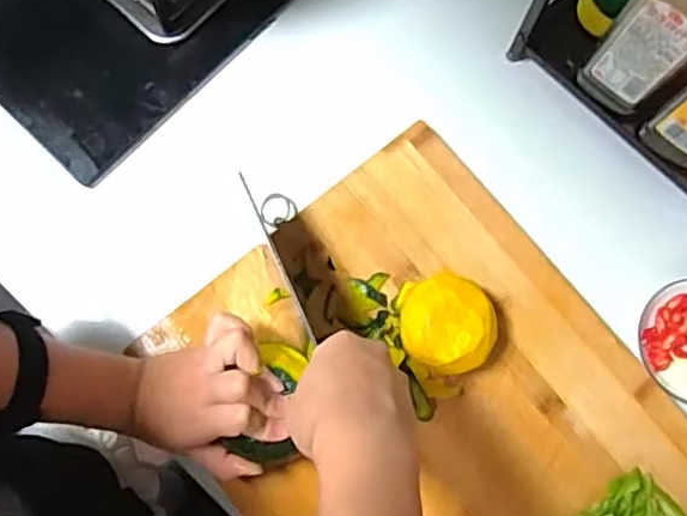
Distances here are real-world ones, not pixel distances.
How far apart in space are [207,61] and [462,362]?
330mm

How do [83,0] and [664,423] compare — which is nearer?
[664,423]

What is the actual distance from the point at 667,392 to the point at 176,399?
0.375 meters

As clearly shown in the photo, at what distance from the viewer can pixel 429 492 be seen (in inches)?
19.93

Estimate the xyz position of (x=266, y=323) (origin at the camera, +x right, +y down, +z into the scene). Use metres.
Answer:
(-0.060, 0.052, 0.528)

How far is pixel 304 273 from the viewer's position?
1.766 ft

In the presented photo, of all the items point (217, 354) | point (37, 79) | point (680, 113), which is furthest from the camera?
point (37, 79)

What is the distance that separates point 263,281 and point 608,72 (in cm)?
31.2

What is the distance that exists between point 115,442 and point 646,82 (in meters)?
0.564

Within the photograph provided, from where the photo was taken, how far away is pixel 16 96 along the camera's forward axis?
56.8cm

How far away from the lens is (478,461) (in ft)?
1.671

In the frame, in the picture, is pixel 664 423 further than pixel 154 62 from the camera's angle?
No

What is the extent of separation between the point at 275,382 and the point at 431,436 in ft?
0.440

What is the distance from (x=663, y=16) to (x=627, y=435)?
300 mm

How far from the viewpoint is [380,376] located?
367 millimetres

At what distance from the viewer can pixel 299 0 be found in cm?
61.1

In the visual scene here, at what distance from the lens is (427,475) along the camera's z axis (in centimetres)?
50.5

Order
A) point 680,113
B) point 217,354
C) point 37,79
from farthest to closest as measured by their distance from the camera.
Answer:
point 37,79
point 680,113
point 217,354

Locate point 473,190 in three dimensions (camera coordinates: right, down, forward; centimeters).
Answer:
(10.6, -5.4, 55.7)

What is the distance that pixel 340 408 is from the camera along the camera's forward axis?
33.7 centimetres

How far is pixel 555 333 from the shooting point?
1.743ft

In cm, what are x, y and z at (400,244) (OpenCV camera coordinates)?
(4.5, -1.0, 54.4)

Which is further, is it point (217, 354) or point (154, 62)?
point (154, 62)
